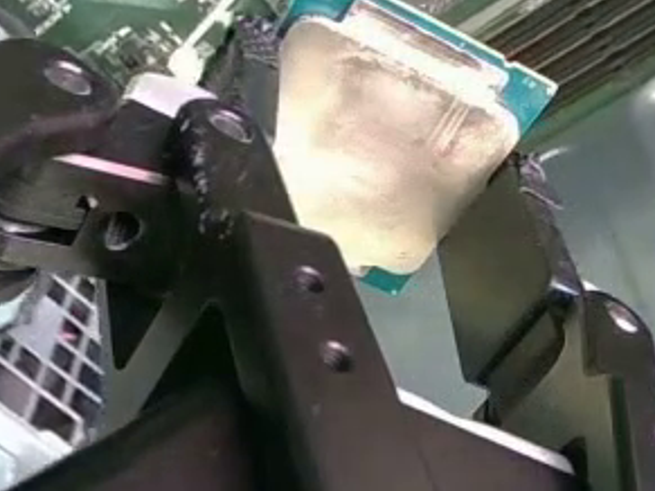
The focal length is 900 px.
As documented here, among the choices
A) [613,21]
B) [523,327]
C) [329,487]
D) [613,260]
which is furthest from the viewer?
[613,21]

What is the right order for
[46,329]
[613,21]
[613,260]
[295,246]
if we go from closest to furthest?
[295,246] → [613,260] → [613,21] → [46,329]

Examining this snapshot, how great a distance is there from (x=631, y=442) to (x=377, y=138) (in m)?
0.070

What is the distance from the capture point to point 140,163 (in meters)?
0.107

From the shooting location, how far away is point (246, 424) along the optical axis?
0.251 ft

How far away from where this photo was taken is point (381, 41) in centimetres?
13.7

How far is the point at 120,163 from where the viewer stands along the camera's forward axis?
105 millimetres

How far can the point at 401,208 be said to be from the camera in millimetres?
155

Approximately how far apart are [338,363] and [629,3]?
0.248 meters

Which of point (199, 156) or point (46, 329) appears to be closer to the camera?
point (199, 156)

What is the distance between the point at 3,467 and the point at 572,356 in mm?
258

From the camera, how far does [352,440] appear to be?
2.81 inches

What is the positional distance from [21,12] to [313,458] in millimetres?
267

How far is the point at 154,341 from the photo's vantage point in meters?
0.101

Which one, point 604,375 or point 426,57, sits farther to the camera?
point 426,57

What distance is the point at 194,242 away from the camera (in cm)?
9.8

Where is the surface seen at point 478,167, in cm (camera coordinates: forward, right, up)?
(14.9, 2.5, 1.3)

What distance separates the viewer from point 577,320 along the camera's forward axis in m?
0.118

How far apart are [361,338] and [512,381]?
0.156ft

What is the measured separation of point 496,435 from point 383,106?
0.065 meters

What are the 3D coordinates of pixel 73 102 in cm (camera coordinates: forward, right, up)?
(10.0, -2.9, 1.6)

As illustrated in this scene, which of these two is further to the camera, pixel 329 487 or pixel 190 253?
pixel 190 253

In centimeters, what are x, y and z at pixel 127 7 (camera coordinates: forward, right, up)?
(29.5, -6.7, 8.0)
